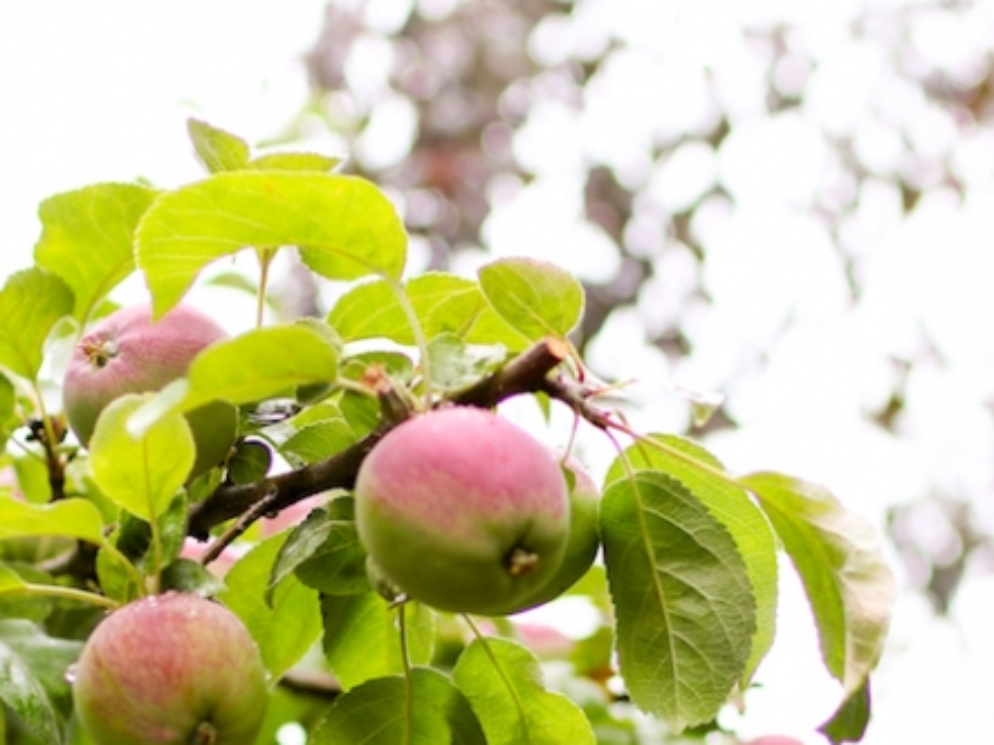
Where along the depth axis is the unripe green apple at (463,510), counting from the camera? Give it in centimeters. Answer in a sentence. The unripe green apple at (463,510) has a depth from the camera of 56.2 cm.
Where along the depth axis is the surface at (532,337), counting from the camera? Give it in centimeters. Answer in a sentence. The surface at (532,337) has a depth from the camera of 61.9 cm.
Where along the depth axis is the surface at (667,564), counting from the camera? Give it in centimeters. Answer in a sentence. The surface at (667,564) has a depth from the camera of 62.2 cm.
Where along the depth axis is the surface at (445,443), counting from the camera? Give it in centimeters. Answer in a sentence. The surface at (445,443) has a depth from the camera of 57.2 cm.
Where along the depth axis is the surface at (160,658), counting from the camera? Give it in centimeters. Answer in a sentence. The surface at (160,658) has a depth from the camera of 60.2 cm.
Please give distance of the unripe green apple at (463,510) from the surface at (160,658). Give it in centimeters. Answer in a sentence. The estimated distance from the surface at (160,658) to the unripe green apple at (463,510) is 8.7 cm.
